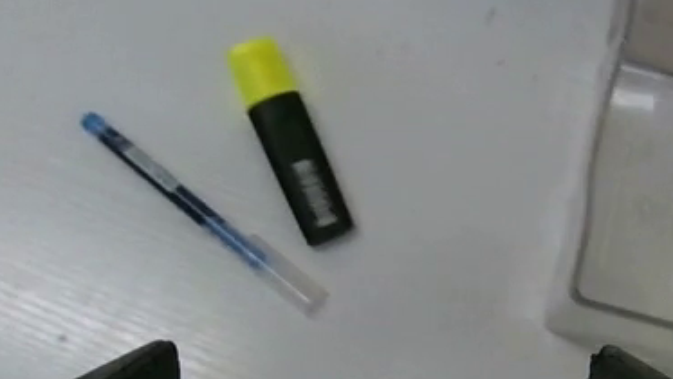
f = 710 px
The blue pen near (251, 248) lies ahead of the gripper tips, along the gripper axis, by 13.5cm.
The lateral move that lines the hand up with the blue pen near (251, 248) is 6.7cm to the left.
